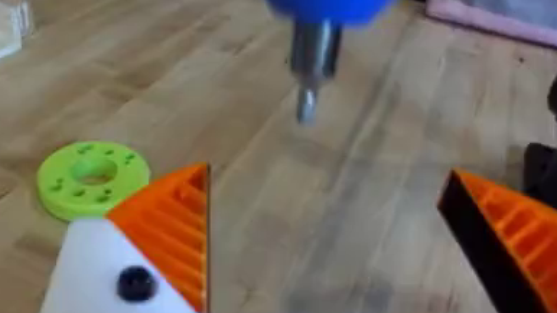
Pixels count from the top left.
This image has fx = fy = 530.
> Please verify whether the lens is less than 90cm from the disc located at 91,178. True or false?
True
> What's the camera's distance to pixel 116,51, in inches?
25.3in
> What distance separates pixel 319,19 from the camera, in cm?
12.0cm
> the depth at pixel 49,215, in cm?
39.4cm
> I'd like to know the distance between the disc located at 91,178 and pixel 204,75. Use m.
0.238m
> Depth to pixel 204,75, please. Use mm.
624mm
